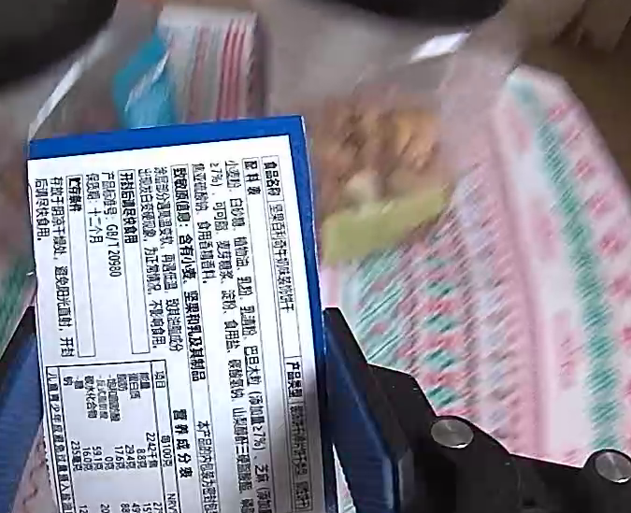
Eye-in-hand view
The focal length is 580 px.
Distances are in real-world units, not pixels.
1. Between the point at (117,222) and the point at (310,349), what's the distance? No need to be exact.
4 centimetres
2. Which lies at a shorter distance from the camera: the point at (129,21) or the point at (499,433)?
the point at (129,21)
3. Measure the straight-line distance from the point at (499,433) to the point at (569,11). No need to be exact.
75 centimetres
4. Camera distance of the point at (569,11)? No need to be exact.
78 centimetres
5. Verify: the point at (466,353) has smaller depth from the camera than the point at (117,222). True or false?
false
